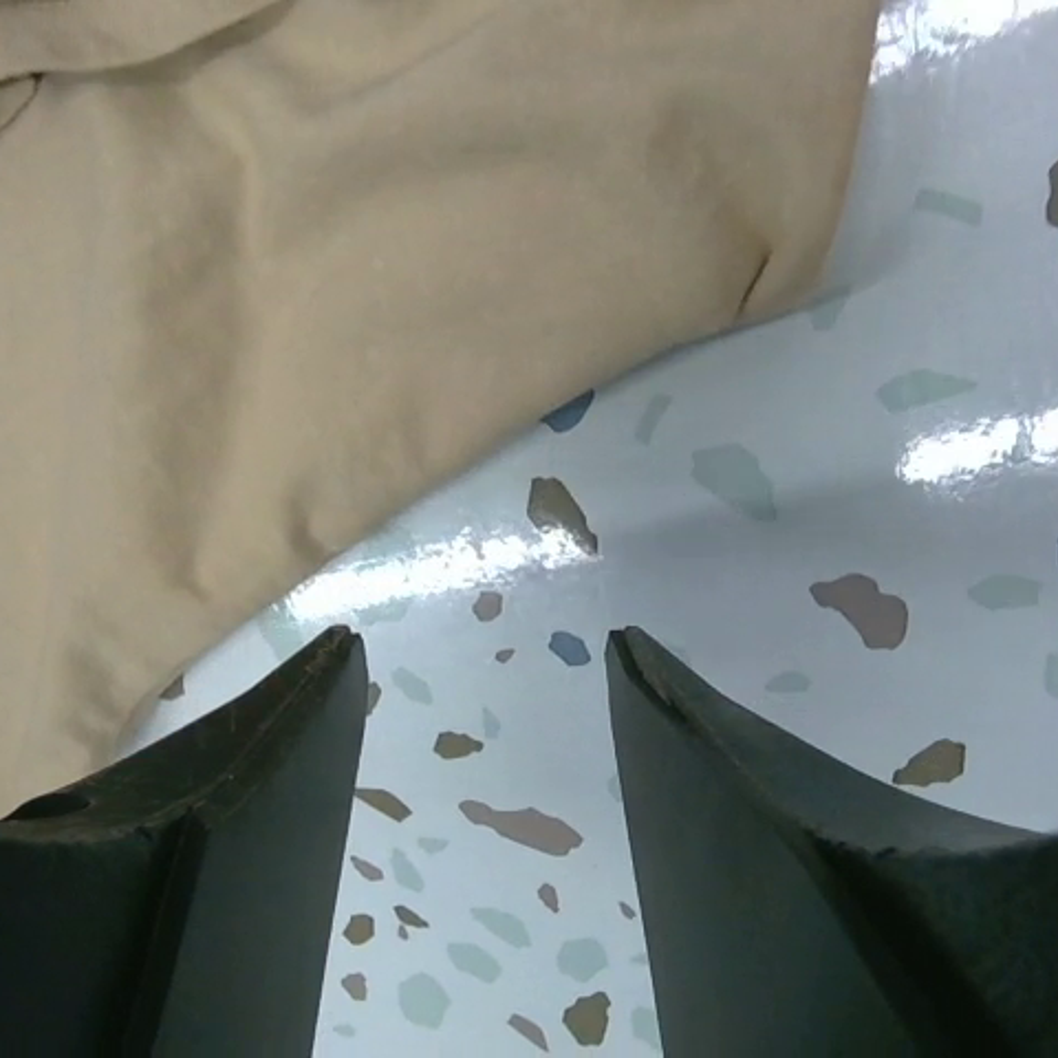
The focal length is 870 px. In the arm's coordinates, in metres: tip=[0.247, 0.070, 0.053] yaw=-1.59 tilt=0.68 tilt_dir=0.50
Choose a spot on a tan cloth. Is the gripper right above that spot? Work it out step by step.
Tan cloth: at (245, 270)
Going straight down, the gripper lands at: (557, 571)
Error right in the picture ≈ -0.071 m
Error up in the picture ≈ 0.062 m
Picture right, in the arm's axes = (cos(yaw), sin(yaw)) = (cos(-1.59), sin(-1.59)) = (-0.019, -1.000)
Picture up, in the arm's axes = (-sin(yaw), cos(yaw)) = (1.000, -0.019)
Move = error right × picture right + error up × picture up = -0.071 × (-0.019, -1.000) + 0.062 × (1.000, -0.019) = (0.063, 0.070) m
Target = tip + move = (0.247, 0.070) + (0.063, 0.070) = (0.310, 0.140) m
Distance to move = √(0.063² + 0.070²) = 0.094 m
Lined up (within 0.02 m)? 0.094 ≥ 0.02, so no
